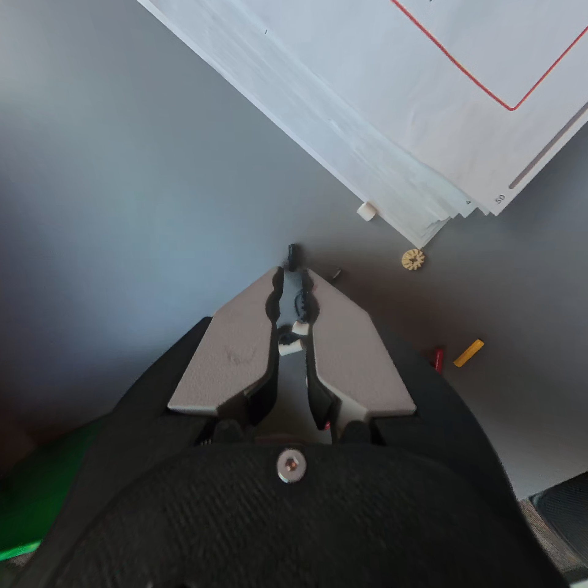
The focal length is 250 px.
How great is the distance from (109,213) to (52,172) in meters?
0.035

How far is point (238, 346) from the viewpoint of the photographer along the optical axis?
0.082m

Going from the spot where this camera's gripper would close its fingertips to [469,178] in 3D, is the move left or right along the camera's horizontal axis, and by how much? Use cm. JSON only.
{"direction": "right", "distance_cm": 8.4}

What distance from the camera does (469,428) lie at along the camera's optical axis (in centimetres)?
6.0

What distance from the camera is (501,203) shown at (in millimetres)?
116

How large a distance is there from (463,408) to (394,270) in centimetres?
10.2

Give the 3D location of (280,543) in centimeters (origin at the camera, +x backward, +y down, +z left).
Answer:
(-4.1, 4.1, 0.2)

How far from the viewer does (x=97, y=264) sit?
160 mm

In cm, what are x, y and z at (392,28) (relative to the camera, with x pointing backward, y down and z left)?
(-10.7, -11.6, -4.3)

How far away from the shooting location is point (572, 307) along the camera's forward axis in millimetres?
158

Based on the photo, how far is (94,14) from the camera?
115 mm

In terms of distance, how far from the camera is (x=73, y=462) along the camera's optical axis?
0.493ft

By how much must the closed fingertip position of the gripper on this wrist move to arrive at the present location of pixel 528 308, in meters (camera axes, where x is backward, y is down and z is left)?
(-0.007, 0.025, -0.152)

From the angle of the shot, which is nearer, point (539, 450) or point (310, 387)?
point (310, 387)

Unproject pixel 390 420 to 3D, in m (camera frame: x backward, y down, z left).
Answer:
(-0.062, 0.032, -0.024)

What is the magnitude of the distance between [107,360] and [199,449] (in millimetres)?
184

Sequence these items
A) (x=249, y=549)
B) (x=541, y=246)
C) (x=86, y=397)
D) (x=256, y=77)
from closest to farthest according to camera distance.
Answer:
(x=249, y=549), (x=256, y=77), (x=541, y=246), (x=86, y=397)

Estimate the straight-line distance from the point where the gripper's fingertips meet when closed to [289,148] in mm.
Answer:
66

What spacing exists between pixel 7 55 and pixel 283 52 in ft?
0.449

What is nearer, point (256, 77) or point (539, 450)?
point (256, 77)

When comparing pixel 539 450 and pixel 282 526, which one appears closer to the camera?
pixel 282 526

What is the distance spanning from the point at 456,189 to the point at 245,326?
0.404ft

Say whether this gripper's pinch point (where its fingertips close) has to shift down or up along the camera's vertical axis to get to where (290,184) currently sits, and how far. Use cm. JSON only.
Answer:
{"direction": "up", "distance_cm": 4.7}

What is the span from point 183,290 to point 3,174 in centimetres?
11.7

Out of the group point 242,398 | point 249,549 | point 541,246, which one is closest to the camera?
point 249,549

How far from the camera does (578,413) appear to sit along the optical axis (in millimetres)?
188

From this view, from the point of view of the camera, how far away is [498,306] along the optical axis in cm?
16.0
